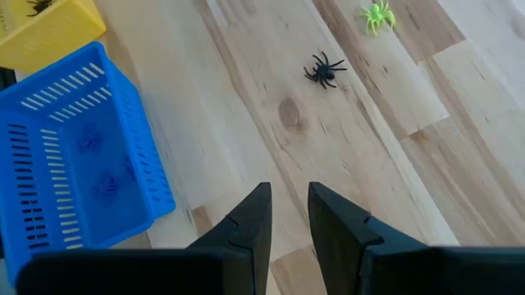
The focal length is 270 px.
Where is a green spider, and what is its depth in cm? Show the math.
Pixel: (380, 15)
Opposite edges: (367, 21), (391, 13)
Size in pixels = √((391 − 367)² + (21 − 13)²) = 25 px
Real size ≈ 2.2 cm
Depth = focal length × real size / size in pixels = 270 × 2.2 / 25 = 23.8 cm
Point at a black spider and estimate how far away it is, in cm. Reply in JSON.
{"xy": [325, 69], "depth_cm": 22.7}
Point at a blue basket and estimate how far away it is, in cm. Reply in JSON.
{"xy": [86, 193], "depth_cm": 24.5}
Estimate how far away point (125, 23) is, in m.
0.278
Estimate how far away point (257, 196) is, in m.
0.089
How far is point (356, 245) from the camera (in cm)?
6.2
